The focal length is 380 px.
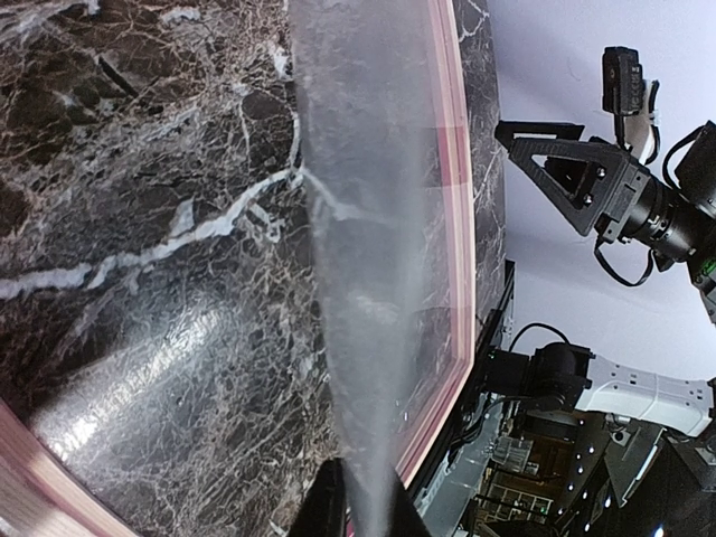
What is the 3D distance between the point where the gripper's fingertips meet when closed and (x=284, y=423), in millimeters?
88

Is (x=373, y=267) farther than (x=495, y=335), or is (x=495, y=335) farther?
(x=495, y=335)

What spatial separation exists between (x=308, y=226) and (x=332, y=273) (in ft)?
0.110

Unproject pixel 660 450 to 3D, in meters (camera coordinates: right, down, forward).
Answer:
(0.638, 0.368, 0.541)

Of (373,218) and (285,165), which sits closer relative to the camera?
(285,165)

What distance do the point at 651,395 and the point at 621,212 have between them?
295 mm

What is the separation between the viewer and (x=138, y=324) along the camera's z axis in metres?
0.105

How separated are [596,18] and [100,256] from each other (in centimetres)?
58.0

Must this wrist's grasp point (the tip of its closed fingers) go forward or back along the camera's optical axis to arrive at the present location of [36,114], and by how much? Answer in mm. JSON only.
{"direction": "back", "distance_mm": 23}

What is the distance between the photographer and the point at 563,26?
0.388m

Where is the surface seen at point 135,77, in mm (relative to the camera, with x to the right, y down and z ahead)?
(-62, -56, 91)

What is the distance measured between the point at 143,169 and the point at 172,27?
47 mm

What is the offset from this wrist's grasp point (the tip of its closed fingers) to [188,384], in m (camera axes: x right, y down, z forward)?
(-0.059, -0.014, 0.031)

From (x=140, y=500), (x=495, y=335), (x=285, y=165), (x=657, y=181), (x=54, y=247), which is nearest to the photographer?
(x=54, y=247)

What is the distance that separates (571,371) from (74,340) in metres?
0.496

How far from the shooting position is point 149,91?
9.5 cm

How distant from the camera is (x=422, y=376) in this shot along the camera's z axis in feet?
1.051

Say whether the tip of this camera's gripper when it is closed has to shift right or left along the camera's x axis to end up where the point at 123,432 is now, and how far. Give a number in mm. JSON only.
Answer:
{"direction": "left", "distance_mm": 75}

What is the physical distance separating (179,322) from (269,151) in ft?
0.235

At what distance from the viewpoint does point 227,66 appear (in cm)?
11.7

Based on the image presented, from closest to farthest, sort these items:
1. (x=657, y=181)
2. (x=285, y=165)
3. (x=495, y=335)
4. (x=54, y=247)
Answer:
(x=54, y=247)
(x=285, y=165)
(x=657, y=181)
(x=495, y=335)

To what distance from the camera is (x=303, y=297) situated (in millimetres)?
172

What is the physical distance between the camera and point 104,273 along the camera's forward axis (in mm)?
94

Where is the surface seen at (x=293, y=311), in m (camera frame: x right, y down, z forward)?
(-0.024, 0.018, 0.168)

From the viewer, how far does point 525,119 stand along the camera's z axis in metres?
0.490

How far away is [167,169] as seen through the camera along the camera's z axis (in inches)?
4.20
